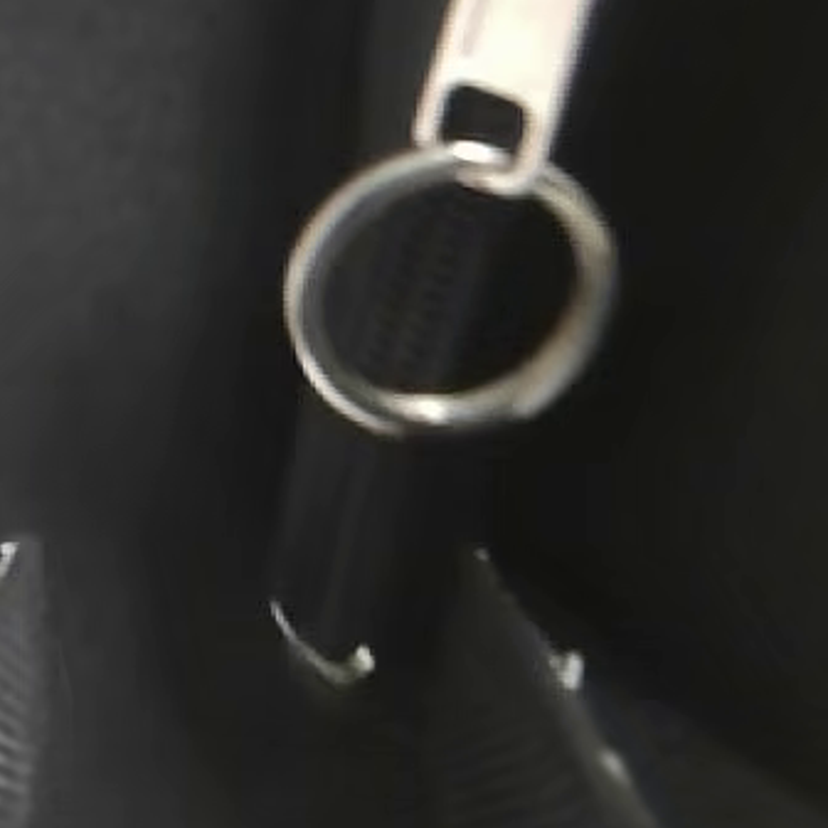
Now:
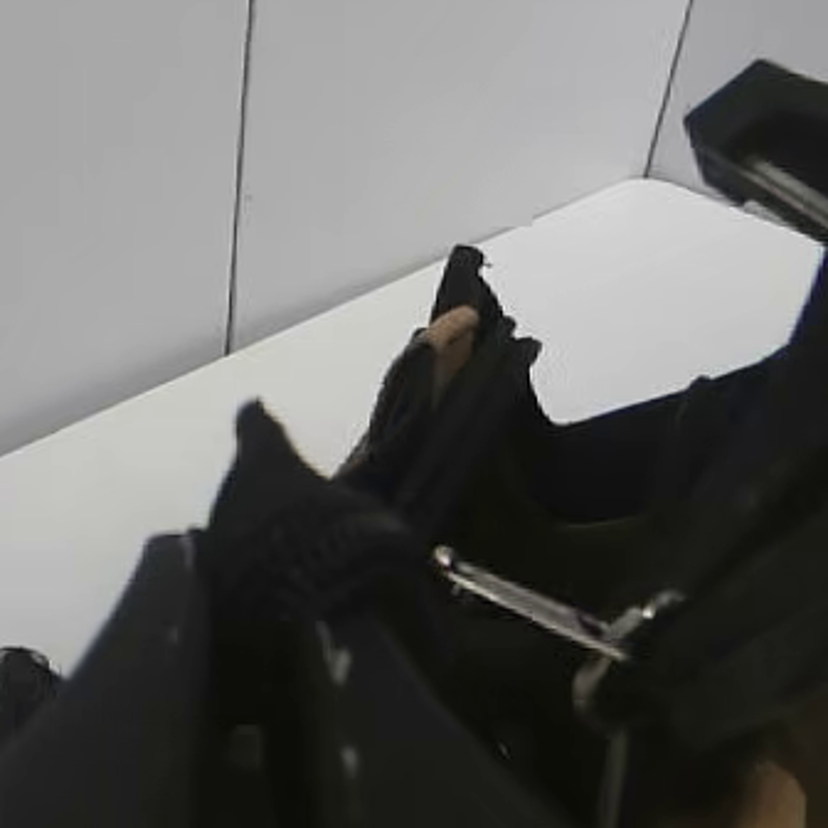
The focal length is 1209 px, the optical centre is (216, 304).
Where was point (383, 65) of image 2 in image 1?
out of view
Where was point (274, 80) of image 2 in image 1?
out of view
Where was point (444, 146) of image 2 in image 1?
out of view
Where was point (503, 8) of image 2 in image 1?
out of view
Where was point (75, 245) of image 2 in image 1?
out of view
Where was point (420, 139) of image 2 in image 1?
out of view
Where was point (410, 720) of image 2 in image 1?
on the gripper
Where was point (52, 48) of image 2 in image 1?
out of view
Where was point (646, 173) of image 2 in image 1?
out of view
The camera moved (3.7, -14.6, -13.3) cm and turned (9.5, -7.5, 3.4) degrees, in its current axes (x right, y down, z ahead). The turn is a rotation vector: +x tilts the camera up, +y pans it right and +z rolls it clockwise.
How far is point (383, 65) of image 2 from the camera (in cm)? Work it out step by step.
In image 1: out of view, so can't triangulate
Depth by eye: about 58.7 cm
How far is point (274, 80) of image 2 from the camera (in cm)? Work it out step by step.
In image 1: out of view, so can't triangulate
Depth by eye: about 53.9 cm
